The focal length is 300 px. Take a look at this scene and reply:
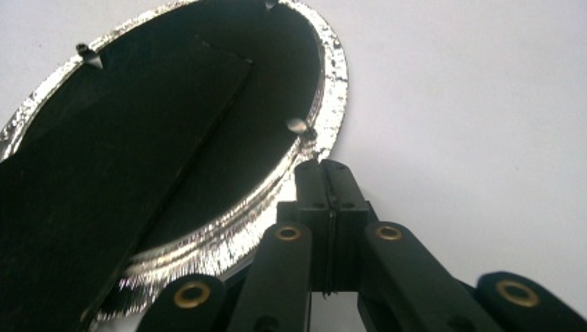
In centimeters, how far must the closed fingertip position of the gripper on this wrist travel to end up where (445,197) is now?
5.2

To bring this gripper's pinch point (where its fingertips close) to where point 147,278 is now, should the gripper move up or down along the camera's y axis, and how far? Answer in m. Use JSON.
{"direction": "down", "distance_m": 0.024}

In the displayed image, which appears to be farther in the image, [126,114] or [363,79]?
[363,79]

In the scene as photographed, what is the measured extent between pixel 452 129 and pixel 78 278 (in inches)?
5.92

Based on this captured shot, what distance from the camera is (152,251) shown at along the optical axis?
90mm

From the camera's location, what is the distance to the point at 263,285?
0.054 m

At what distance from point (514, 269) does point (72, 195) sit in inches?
6.03

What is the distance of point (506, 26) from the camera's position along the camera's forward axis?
175 mm

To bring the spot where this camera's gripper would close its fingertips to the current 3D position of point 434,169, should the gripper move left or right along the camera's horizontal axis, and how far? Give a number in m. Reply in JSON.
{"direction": "right", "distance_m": 0.050}

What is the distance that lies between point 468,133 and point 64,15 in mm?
226

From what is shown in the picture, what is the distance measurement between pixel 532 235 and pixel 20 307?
0.548ft

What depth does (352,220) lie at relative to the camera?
74mm

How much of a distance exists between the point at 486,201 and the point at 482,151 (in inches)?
0.95

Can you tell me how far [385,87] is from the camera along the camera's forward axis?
14.6 cm

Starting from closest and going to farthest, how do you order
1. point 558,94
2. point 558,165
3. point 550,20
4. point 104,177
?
point 104,177
point 558,165
point 558,94
point 550,20

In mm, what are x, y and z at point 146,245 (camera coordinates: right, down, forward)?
(-44, 24, 90)

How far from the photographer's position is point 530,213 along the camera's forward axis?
116 mm

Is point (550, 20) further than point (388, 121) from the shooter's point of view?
Yes

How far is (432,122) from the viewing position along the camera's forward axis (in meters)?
0.136

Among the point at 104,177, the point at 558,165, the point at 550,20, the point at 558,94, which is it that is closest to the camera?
the point at 104,177

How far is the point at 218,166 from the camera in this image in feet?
0.335

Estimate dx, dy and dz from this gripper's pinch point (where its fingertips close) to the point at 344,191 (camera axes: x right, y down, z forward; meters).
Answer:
(0.005, -0.001, -0.030)

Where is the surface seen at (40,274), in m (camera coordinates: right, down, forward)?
(-0.073, 0.031, 0.086)

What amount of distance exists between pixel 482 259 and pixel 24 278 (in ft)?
0.478

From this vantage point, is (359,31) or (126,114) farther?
(359,31)

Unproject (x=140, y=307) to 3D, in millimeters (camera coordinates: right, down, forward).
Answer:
(-42, 39, 83)

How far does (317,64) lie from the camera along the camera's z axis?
133 mm
